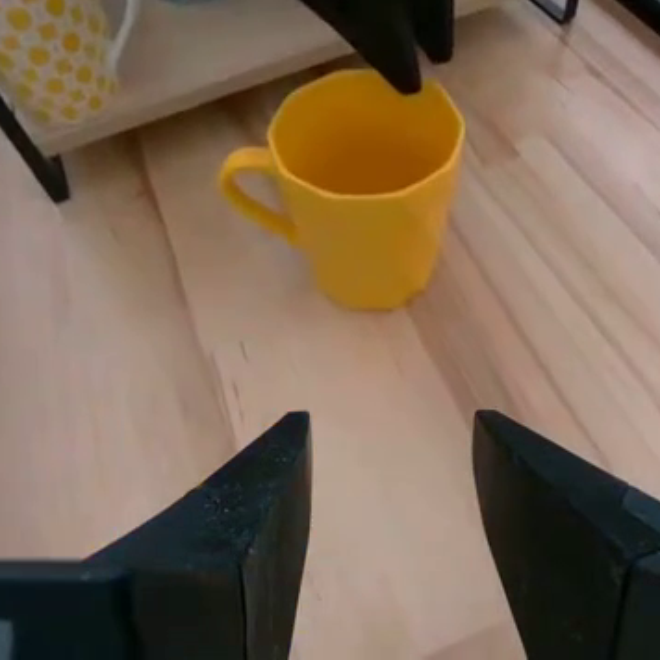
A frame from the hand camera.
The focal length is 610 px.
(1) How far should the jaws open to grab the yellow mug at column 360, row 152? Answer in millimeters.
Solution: The width across the yellow mug at column 360, row 152 works out to 101 millimeters.
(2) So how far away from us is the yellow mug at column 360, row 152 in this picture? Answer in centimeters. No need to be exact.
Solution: The yellow mug at column 360, row 152 appears at a camera distance of 32 centimeters.
